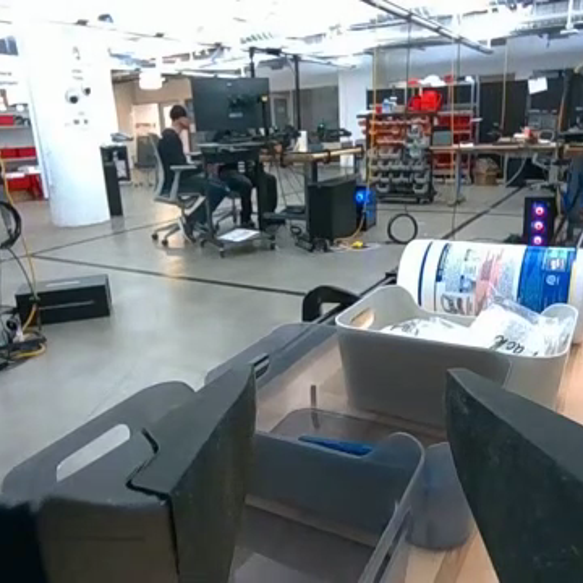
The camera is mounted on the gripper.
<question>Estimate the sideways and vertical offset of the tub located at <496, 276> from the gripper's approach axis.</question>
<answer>150 mm right / 77 mm down</answer>
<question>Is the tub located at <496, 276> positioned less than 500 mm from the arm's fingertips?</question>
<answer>yep</answer>
